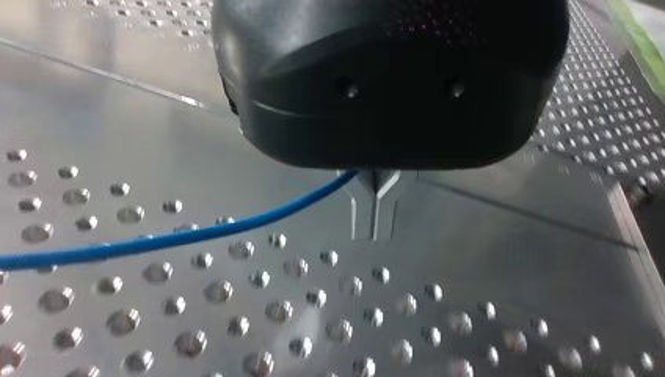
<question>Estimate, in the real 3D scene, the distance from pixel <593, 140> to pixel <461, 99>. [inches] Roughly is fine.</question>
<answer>11</answer>
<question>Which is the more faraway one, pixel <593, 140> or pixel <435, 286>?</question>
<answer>pixel <593, 140></answer>
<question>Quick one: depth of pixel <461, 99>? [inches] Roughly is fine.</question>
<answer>3</answer>
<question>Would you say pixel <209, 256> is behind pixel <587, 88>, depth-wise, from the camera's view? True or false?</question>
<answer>false</answer>
